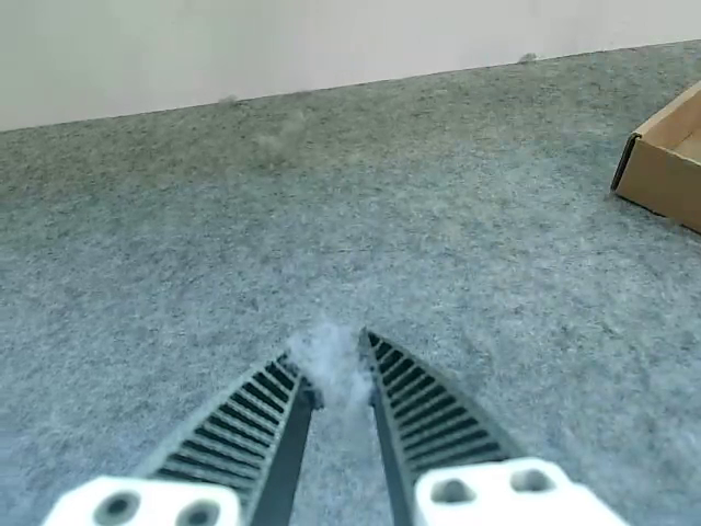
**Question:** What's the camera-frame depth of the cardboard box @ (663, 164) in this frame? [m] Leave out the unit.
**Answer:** 0.271

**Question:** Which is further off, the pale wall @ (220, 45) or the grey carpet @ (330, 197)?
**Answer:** pale wall

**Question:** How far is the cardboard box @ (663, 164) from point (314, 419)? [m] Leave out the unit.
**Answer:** 0.229

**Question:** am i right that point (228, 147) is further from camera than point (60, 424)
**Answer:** yes

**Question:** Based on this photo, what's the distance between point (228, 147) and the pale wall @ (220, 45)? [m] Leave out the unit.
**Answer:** 0.088

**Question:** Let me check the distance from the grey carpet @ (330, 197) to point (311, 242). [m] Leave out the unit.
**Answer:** 0.044

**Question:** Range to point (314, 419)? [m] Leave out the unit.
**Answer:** 0.213

